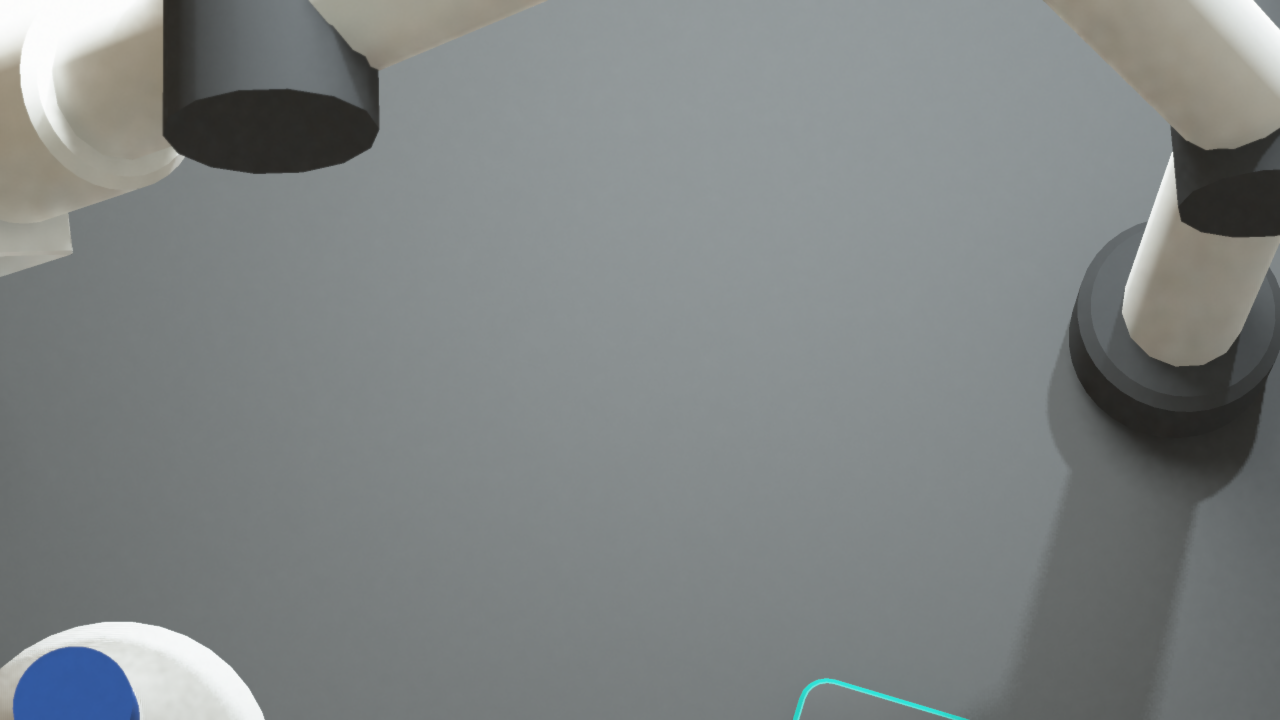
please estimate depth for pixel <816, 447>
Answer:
1.32 meters.
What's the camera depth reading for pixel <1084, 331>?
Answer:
1.30 meters.
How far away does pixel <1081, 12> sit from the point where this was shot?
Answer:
1.02 meters.
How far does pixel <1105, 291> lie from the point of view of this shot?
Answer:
1.30 meters.
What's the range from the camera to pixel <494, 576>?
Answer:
1.30 meters.
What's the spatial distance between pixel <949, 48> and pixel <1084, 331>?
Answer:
0.13 meters.
